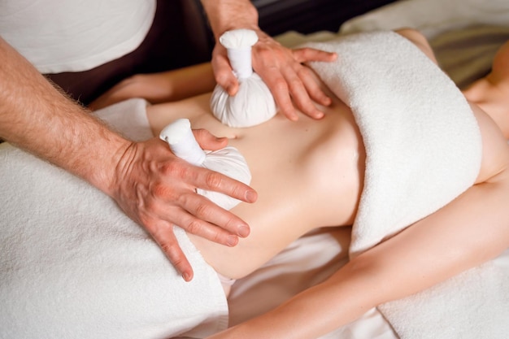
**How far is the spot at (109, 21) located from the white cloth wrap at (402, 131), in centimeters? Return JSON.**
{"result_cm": 52.2}

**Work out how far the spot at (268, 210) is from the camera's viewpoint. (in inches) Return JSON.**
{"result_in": 40.7}

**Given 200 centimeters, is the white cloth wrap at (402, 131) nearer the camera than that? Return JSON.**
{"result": true}

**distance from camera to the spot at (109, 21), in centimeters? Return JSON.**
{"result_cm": 118.4}

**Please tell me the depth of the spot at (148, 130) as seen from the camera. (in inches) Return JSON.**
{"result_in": 44.9}

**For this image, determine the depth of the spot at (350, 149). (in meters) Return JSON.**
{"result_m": 1.058}

